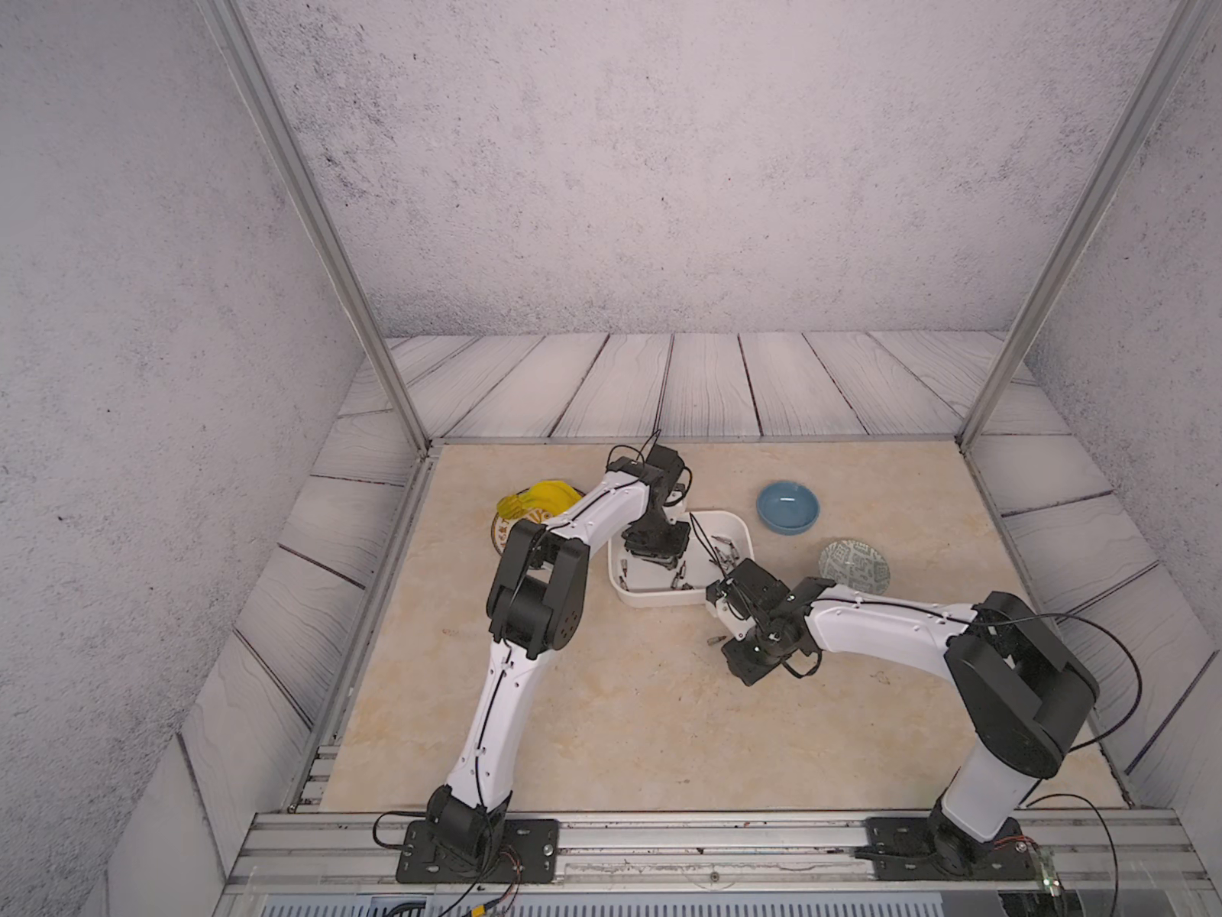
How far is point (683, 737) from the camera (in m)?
0.843
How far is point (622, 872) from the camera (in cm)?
73.4
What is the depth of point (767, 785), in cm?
80.4
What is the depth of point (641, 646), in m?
0.938
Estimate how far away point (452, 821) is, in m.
0.648
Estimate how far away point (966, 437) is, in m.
1.239
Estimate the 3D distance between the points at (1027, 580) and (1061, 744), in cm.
70.4
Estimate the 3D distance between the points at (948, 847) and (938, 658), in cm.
30.5
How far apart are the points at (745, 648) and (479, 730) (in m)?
0.363
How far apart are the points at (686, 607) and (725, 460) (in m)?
0.361
